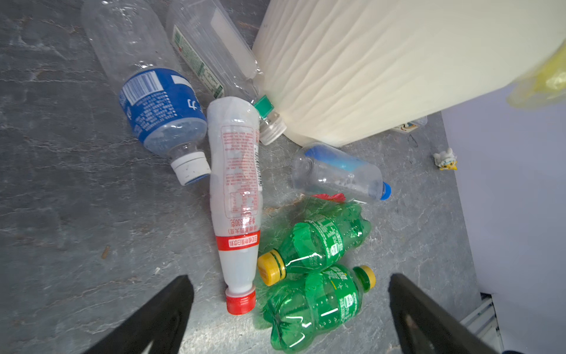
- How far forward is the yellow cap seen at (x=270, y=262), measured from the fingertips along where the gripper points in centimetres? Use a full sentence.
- Looking down the gripper's axis, the fingertips are behind the yellow cap seen at (x=270, y=262) by 8.8 cm.
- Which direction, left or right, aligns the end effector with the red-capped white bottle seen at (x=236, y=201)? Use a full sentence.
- To grasp the red-capped white bottle seen at (x=236, y=201), the jaws have to slide left.
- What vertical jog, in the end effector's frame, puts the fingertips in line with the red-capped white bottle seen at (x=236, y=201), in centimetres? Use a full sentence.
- For the arm to point straight at the red-capped white bottle seen at (x=236, y=201), its up/down shift in gripper coordinates is 2.1 cm down.
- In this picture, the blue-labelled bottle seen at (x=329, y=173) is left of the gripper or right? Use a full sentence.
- Relative to the gripper, the blue-labelled bottle seen at (x=329, y=173) is on the right.
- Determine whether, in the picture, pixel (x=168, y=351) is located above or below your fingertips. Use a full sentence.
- Pixel (x=168, y=351) appears below the fingertips in the picture.
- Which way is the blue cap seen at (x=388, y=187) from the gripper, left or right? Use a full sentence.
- The blue cap seen at (x=388, y=187) lies to the gripper's right.
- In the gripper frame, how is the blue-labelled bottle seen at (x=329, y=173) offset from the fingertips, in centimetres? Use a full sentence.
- In the gripper's own frame, the offset from the fingertips to the blue-labelled bottle seen at (x=329, y=173) is 5.7 cm right, 2.6 cm down and 16.6 cm forward.
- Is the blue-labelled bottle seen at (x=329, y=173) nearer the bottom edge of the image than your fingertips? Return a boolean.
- False.
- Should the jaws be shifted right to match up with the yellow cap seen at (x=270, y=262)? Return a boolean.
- False
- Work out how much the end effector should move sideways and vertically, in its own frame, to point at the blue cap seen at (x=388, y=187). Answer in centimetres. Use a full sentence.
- To line the gripper up with the blue cap seen at (x=388, y=187) in its own frame, it should move 17.7 cm right and 8.5 cm down.
